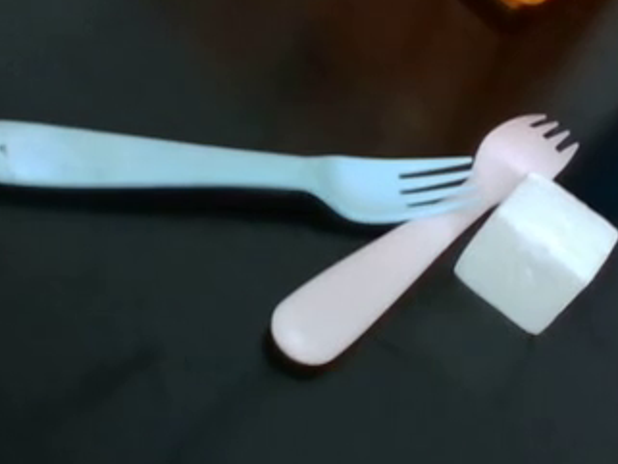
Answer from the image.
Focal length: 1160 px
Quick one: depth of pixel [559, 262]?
36.5 cm

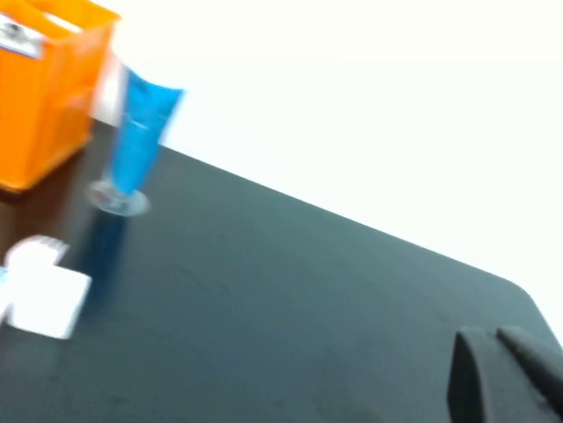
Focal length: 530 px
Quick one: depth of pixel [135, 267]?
42.3 cm

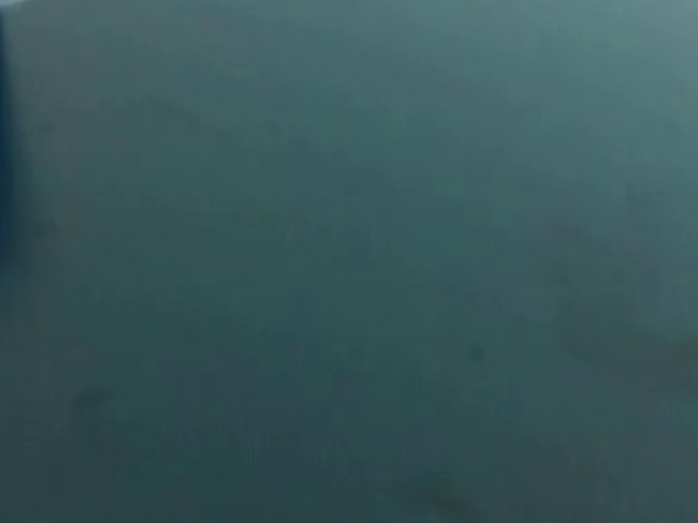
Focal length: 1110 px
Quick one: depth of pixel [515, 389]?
30.5 cm

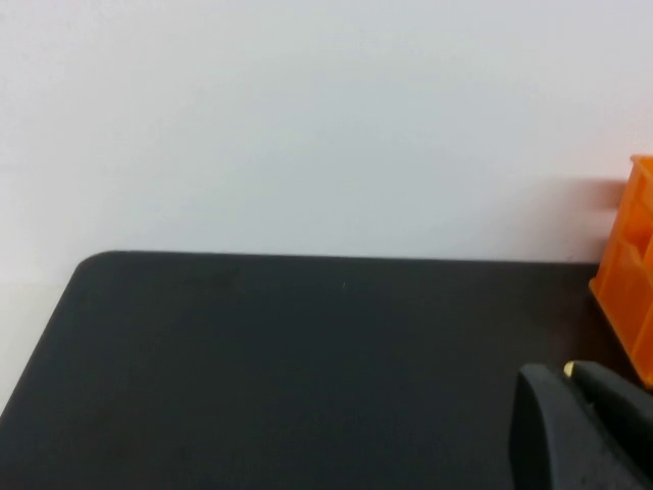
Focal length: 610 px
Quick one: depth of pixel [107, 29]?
49.2 cm

